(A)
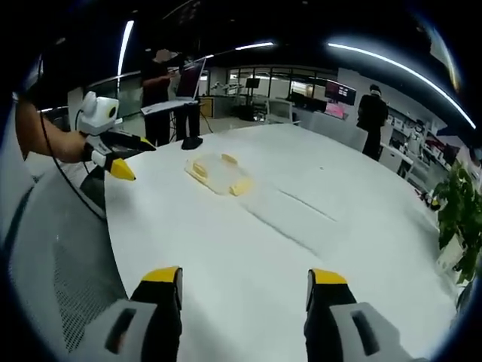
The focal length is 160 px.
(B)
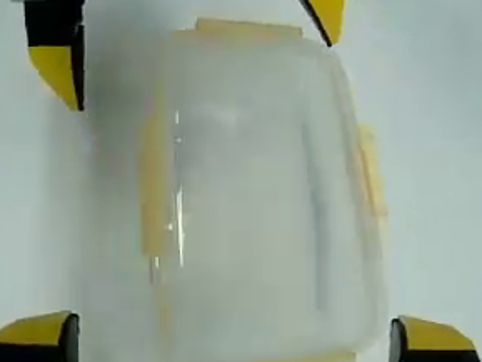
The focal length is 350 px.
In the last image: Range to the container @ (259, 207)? about 9.1 in
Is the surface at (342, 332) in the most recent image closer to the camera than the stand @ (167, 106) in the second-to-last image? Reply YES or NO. YES
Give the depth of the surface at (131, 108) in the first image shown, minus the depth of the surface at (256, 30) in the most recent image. 132.9 in
